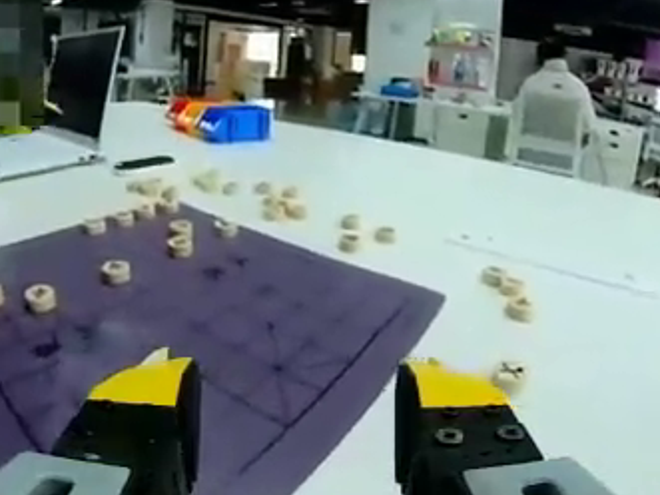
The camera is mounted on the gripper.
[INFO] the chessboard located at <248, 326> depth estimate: 0.324 metres
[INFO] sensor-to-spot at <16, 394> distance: 0.203 metres
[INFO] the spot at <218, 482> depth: 0.192 metres
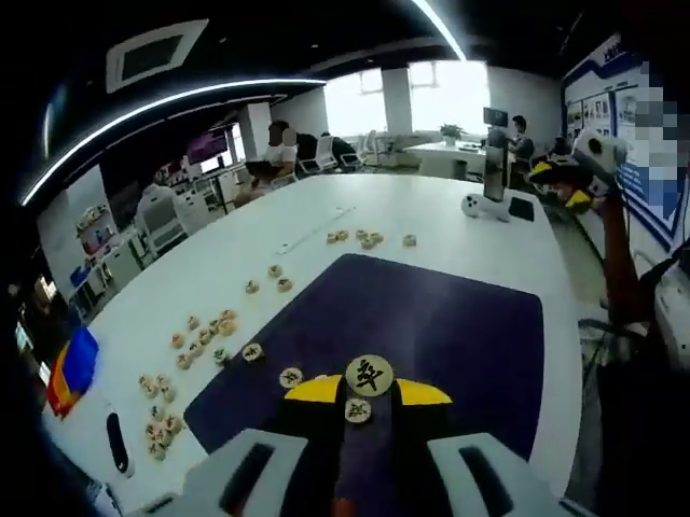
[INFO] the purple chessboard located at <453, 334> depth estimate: 0.258 metres
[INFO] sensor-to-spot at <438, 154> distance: 2.028 metres
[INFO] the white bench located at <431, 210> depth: 0.579 metres
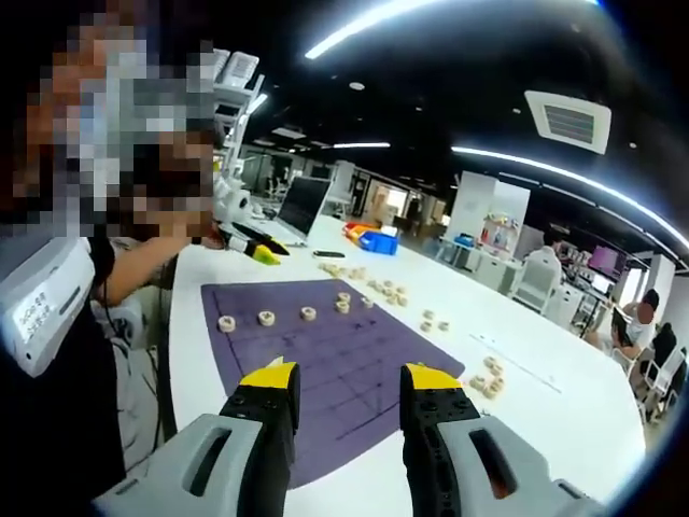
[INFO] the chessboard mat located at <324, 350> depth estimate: 0.323 metres
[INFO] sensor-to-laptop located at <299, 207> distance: 0.926 metres
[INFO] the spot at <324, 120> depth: 4.101 metres
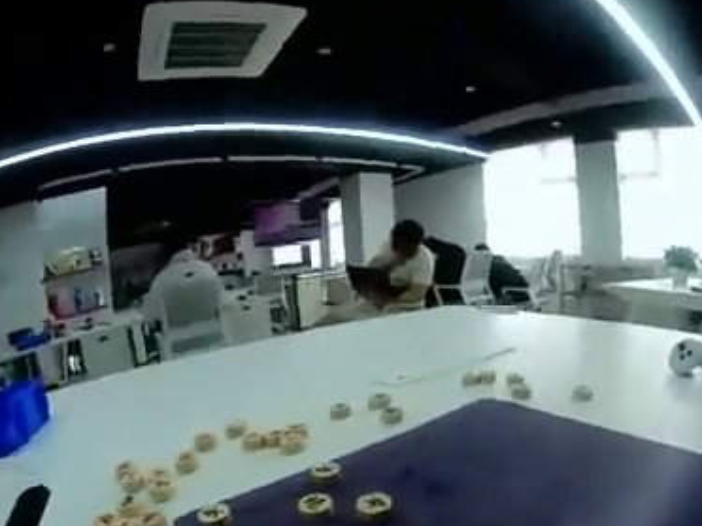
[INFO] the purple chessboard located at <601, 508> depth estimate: 0.206 metres
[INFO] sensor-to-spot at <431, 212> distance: 6.728 metres
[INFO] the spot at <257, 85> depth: 3.310 metres
